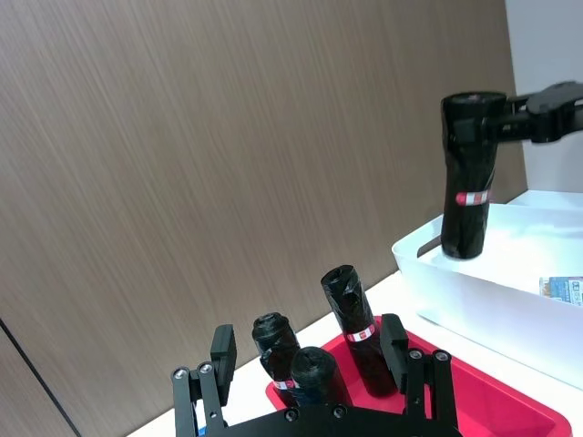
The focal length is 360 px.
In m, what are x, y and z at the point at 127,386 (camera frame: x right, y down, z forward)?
(-0.231, 0.242, 0.498)

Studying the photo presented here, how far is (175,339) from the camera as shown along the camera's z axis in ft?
1.71

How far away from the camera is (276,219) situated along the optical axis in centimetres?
57.1

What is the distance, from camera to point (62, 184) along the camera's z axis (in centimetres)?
43.7

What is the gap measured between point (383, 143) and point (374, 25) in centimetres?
19.8

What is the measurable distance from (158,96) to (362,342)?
1.318 ft

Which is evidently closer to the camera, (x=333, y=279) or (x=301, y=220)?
(x=333, y=279)

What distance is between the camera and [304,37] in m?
0.55

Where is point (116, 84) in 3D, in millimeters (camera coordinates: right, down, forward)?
(-223, -164, 450)

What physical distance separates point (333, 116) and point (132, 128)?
0.31m

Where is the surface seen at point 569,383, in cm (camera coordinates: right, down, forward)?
(28.9, 17.7, 37.2)

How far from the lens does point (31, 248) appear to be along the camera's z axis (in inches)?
16.94

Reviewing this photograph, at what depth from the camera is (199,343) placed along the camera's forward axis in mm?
538

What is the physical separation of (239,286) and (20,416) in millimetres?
313

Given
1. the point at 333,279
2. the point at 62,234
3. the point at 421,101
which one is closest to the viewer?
the point at 333,279

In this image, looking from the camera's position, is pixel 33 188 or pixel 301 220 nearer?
pixel 33 188

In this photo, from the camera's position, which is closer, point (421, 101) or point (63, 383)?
point (63, 383)

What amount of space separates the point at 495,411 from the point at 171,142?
1.569ft

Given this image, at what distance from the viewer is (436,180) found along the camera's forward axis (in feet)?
2.34

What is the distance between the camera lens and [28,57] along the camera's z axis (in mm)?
408

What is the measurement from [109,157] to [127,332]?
9.41 inches

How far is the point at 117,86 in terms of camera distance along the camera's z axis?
1.477ft

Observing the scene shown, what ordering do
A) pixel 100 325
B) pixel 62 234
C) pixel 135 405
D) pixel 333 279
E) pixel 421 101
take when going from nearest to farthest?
pixel 333 279, pixel 62 234, pixel 100 325, pixel 135 405, pixel 421 101
